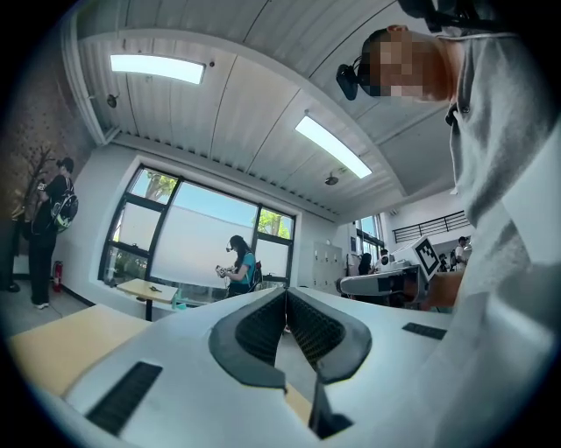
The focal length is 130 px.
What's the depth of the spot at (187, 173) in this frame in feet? Around 6.5 ft
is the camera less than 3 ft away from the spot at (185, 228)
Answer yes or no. No
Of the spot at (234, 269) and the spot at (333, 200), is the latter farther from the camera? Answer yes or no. Yes
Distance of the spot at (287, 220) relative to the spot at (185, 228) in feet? Around 7.0 ft
